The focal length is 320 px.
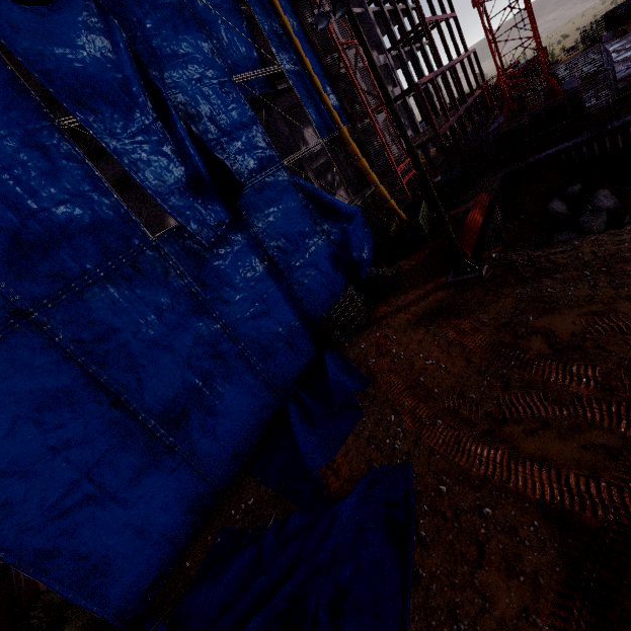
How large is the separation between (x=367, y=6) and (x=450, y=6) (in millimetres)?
13112

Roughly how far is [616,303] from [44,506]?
612 inches

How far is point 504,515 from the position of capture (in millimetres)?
6291

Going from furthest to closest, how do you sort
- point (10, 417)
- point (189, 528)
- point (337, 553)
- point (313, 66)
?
1. point (313, 66)
2. point (189, 528)
3. point (10, 417)
4. point (337, 553)

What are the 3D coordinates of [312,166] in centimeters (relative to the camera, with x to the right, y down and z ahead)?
(-21, -935, 2035)

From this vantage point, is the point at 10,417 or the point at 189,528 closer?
the point at 10,417

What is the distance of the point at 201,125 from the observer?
12.8 m

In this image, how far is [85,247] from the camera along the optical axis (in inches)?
371

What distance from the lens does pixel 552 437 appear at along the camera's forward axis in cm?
694

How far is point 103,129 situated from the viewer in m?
10.0

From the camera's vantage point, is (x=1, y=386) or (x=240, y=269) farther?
(x=240, y=269)

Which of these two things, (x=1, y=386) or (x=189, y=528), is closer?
(x=1, y=386)

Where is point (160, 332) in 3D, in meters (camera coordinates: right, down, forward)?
(-5.05, 0.55, 10.52)

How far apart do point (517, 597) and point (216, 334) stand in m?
10.3

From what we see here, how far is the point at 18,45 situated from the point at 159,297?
25.2 ft

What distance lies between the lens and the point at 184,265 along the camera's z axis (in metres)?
11.5

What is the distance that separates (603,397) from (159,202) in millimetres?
13264

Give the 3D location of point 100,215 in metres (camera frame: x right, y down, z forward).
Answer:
(-6.54, -3.05, 9.85)

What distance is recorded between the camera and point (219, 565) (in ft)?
29.0

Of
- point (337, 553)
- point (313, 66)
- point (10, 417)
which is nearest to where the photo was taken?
point (337, 553)

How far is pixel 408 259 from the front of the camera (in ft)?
62.0

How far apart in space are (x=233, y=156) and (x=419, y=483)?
13665mm

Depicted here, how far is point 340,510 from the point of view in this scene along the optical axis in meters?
7.97
